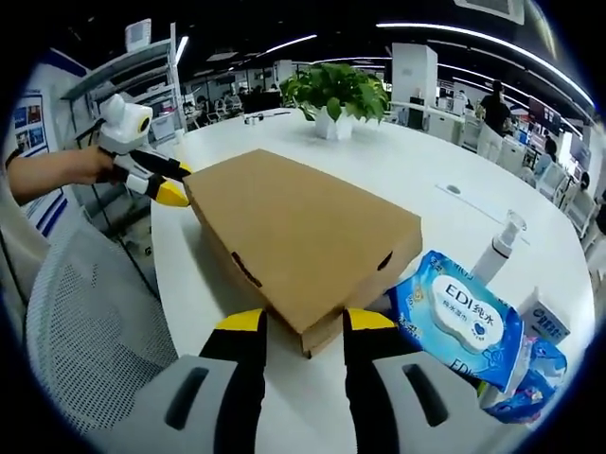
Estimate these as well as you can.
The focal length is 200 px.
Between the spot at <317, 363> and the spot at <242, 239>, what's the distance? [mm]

135

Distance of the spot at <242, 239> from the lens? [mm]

152

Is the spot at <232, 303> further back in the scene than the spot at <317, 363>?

Yes.

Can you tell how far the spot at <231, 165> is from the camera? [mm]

279

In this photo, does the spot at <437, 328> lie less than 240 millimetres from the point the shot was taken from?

Yes.

